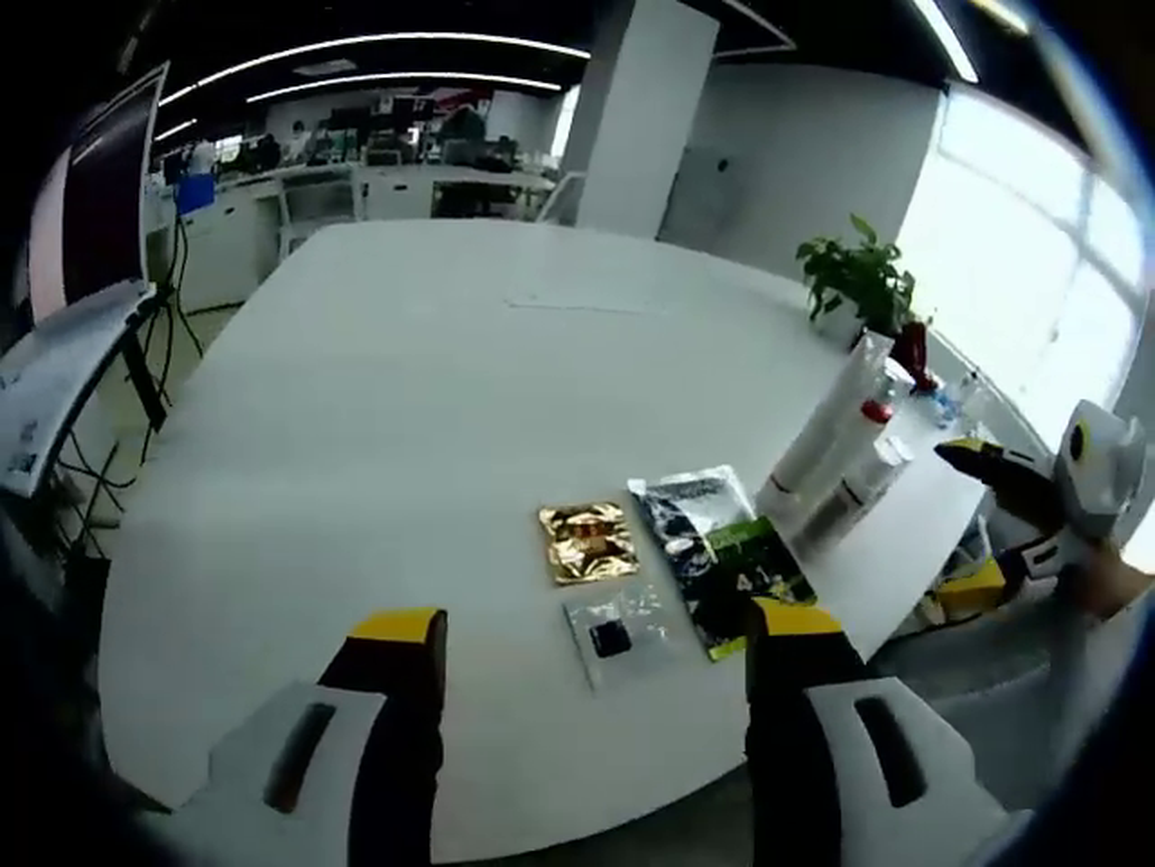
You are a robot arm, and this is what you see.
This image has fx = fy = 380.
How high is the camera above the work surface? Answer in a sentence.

It's 0.227m up.

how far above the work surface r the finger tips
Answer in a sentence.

The drop is 0.109m.

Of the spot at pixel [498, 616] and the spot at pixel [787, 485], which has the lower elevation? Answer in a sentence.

The spot at pixel [498, 616] is lower.

